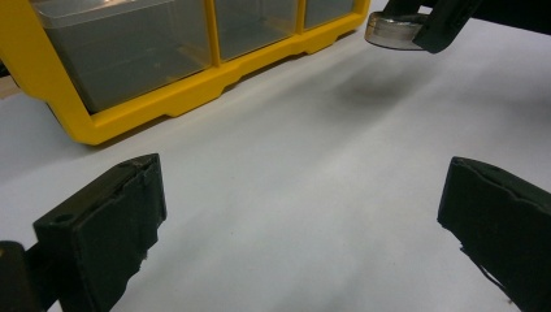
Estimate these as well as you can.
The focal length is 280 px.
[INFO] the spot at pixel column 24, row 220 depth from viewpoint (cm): 17.4
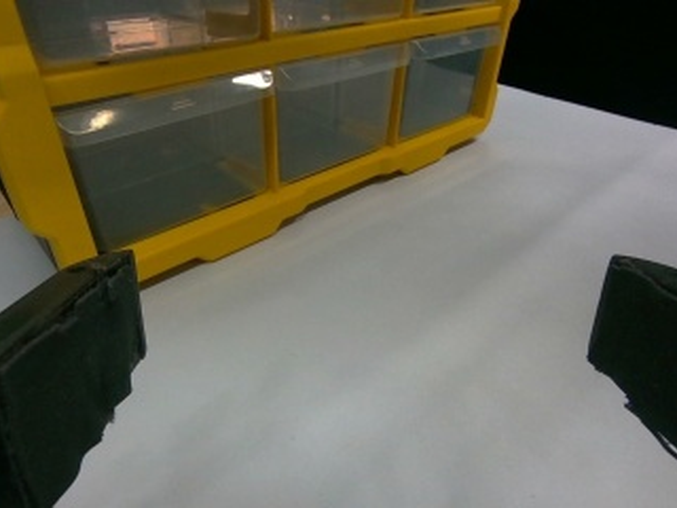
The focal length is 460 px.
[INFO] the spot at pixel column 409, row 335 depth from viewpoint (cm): 24.3
